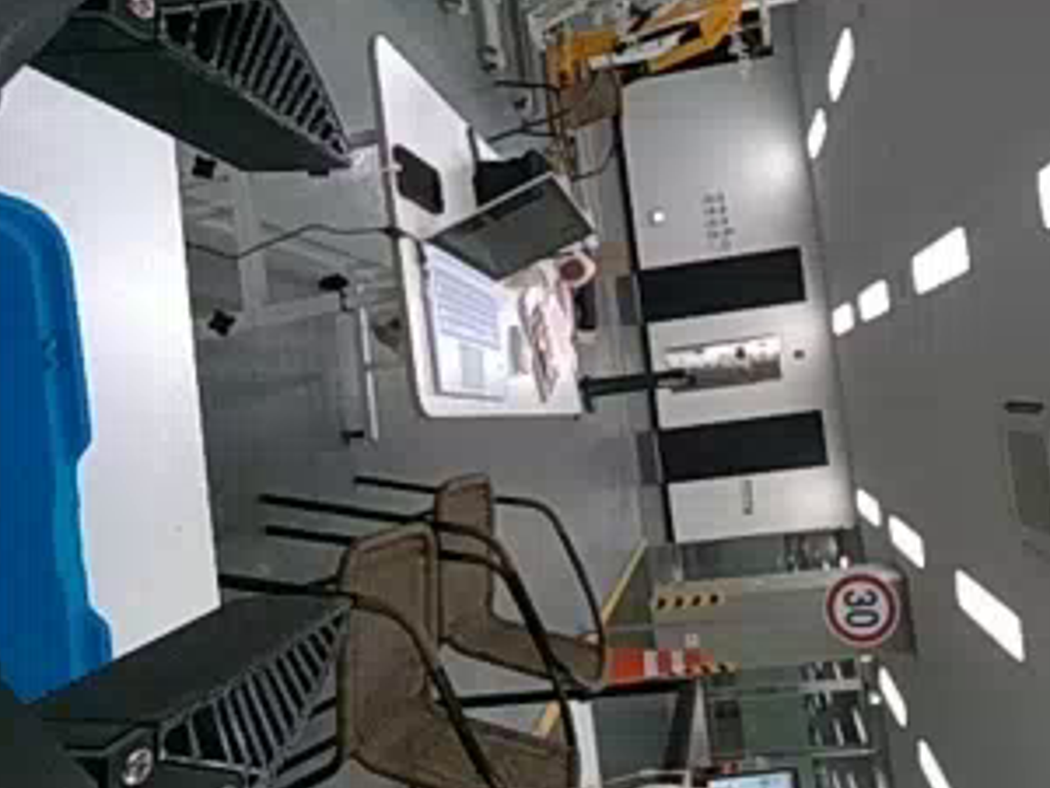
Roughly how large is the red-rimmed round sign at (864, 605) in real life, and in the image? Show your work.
True size ~ 43.5 cm
Edge pixels: (864, 576), (864, 646)
Apparent size = 646 - 576 = 70 px
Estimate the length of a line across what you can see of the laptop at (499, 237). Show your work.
True size ~ 21.9 cm
Edge pixels: (459, 258), (572, 202)
Apparent size = sqrt((572 - 459)**2 + (258 - 202)**2) = 126 px
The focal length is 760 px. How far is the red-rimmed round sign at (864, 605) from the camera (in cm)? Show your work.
Depth = focal length * true size / apparent size = 760 * 43.5 / 70 = 472.3 cm
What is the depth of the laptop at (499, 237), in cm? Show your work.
Depth = focal length * true size / apparent size = 760 * 21.9 / 126 = 132.1 cm
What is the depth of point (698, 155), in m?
7.92
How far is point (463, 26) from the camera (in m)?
3.99
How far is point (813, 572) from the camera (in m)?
8.05
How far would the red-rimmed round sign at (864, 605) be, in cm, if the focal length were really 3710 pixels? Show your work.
Depth = focal length * true size / apparent size = 3710 * 43.5 / 70 = 2305.5 cm
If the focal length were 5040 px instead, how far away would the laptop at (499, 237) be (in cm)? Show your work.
Depth = focal length * true size / apparent size = 5040 * 21.9 / 126 = 876.0 cm
